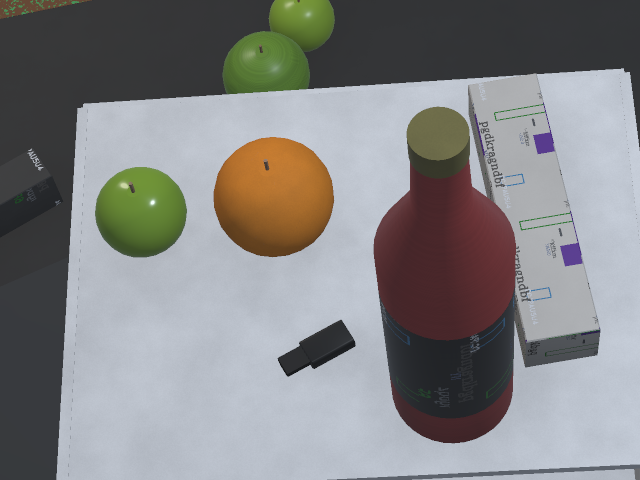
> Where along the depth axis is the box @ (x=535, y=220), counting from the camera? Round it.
43 inches
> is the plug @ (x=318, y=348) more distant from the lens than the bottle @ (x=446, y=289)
yes
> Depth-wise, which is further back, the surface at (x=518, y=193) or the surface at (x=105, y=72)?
the surface at (x=105, y=72)
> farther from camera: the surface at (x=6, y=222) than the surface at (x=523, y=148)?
yes
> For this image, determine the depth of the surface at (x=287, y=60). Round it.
62 inches
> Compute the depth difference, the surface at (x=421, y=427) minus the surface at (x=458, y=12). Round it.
-24 inches
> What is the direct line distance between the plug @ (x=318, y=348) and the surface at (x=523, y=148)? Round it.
7 inches
